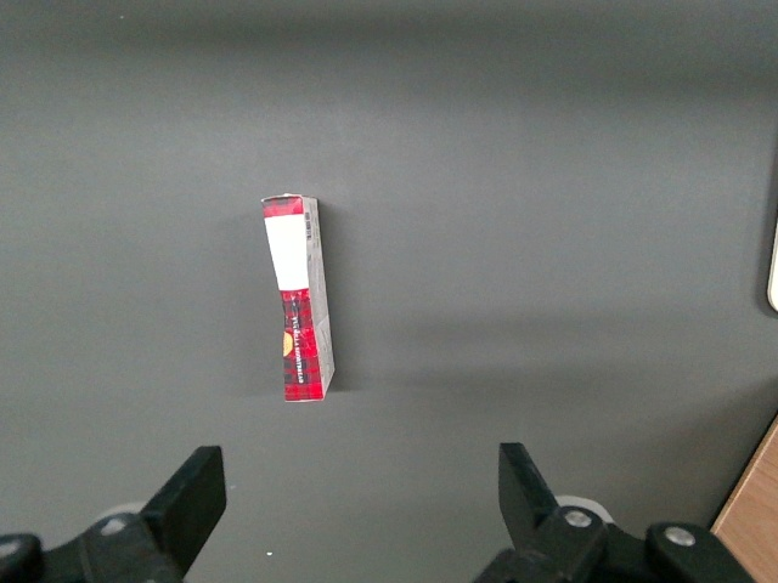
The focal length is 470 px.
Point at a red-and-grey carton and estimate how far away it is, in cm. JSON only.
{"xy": [299, 296], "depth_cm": 47.0}
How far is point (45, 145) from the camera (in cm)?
50.1
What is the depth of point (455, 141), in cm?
49.9
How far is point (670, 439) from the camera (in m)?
0.569
